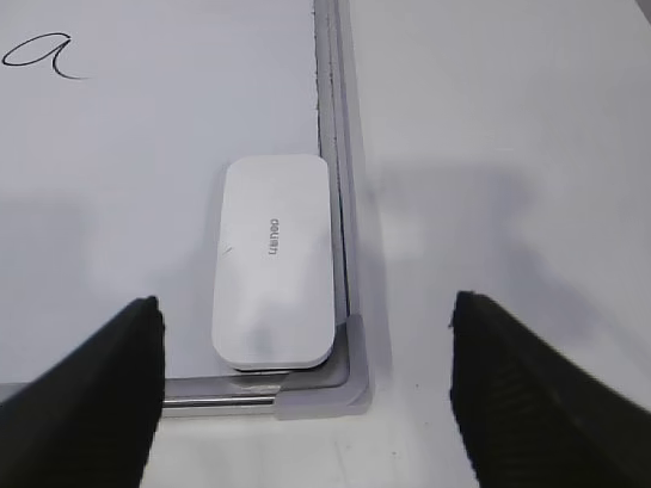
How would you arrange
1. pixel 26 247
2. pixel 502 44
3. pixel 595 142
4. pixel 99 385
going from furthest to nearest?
pixel 502 44, pixel 595 142, pixel 26 247, pixel 99 385

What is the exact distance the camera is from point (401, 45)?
451 millimetres

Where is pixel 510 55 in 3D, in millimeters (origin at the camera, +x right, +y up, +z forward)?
(140, 143, 443)

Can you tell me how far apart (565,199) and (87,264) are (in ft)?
0.963

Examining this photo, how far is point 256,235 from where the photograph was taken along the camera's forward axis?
0.321m

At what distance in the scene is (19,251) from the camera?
34.9 cm

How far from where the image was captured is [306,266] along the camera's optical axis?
0.307 metres

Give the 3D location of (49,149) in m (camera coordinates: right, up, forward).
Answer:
(-0.187, 0.064, 0.392)

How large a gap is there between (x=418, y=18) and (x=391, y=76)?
0.243ft

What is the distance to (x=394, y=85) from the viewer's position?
0.428 meters

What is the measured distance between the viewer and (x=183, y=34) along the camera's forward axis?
456mm

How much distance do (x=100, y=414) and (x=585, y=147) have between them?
1.244ft

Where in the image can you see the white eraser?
(274,258)

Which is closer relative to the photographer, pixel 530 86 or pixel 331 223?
pixel 331 223

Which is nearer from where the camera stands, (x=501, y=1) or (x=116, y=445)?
(x=116, y=445)

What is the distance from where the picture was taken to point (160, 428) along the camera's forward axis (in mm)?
299

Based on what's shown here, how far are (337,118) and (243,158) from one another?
2.85 inches

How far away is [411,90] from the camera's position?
1.393 ft
